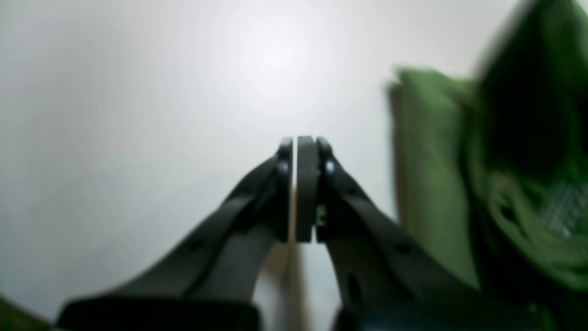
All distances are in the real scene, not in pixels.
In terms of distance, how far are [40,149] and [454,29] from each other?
0.885 ft

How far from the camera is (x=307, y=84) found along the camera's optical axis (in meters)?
0.160

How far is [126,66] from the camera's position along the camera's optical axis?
0.461 ft

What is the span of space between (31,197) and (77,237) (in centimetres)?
3.1

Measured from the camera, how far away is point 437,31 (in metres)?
0.177

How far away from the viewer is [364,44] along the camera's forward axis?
167mm

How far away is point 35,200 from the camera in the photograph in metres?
0.126

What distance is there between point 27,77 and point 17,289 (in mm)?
110

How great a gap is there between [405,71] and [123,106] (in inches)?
6.88

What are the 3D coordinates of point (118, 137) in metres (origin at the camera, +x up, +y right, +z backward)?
(0.017, -0.099, -0.136)

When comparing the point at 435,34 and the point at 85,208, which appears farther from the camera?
the point at 435,34

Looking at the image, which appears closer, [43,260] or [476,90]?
[43,260]

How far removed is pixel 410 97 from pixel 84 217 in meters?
0.204

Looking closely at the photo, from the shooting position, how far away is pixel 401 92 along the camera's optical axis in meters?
0.170

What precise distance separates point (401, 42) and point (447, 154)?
0.083 m

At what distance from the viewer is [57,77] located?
0.438 feet

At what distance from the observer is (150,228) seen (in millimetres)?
136

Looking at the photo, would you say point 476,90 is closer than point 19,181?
No

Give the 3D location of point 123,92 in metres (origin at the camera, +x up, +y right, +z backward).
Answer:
(0.042, -0.098, -0.139)

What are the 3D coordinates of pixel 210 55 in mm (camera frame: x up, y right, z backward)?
(67, -53, -148)

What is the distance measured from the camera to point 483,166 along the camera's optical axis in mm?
173
